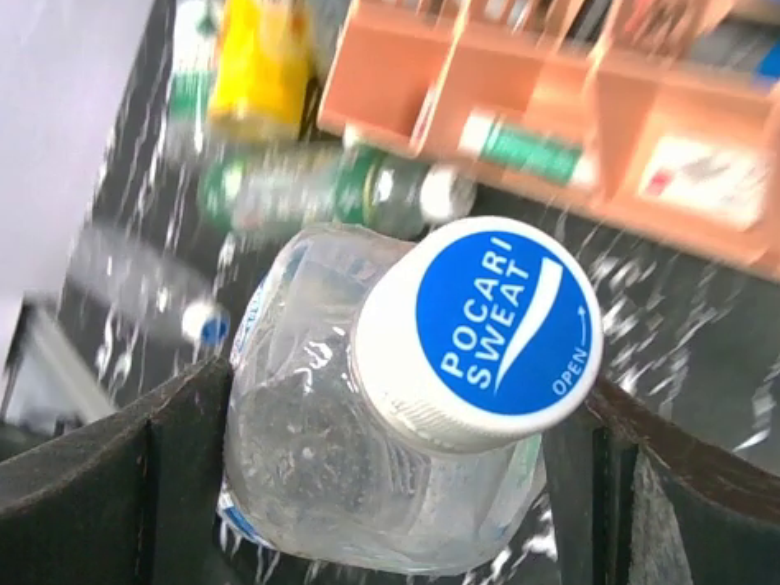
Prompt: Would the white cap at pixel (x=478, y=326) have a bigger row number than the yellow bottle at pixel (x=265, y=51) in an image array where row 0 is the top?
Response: Yes.

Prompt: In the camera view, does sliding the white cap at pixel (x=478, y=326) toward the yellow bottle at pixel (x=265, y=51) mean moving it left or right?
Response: Left.

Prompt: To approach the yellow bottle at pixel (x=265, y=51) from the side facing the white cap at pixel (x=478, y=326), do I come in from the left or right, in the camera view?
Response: Right.

